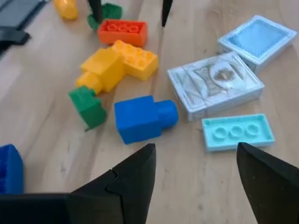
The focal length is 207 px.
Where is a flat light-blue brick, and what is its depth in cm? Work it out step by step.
Pixel: (235, 132)
Edge pixels: (202, 135), (272, 129)
Apparent size = √((272 − 202)² + (135 − 129)²) = 70 px
Actual size ≈ 6.6 cm
Distance = focal length × actual size / apparent size = 207 × 6.6 / 70 = 19.5 cm
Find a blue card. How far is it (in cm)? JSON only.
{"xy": [258, 38], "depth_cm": 27.0}
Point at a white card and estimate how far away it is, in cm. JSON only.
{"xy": [216, 80], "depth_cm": 22.9}
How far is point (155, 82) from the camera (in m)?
0.257
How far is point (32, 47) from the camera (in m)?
0.305
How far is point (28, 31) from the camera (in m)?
0.330
